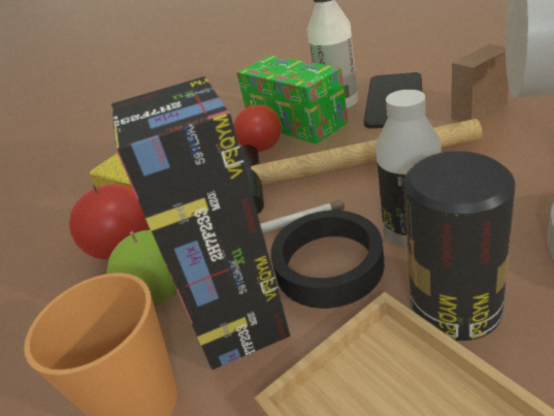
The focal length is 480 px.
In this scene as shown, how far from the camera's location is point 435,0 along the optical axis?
3.278 ft

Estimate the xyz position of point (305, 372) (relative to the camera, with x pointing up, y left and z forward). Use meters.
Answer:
(-0.111, -0.020, 0.333)

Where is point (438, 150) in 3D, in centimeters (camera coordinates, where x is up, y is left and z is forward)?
(4.6, -13.0, 37.3)

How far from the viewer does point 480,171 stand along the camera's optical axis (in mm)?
290

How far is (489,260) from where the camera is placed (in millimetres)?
292

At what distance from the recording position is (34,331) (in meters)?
0.30

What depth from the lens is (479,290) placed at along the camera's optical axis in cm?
30.6

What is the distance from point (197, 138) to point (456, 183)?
157 mm

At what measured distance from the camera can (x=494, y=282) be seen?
1.004 ft

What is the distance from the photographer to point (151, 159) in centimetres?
26.0

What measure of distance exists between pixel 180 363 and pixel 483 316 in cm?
22.4

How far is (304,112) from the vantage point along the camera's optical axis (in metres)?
0.58

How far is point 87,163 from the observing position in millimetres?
679

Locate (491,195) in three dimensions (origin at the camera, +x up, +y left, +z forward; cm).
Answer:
(0.7, -12.4, 27.0)
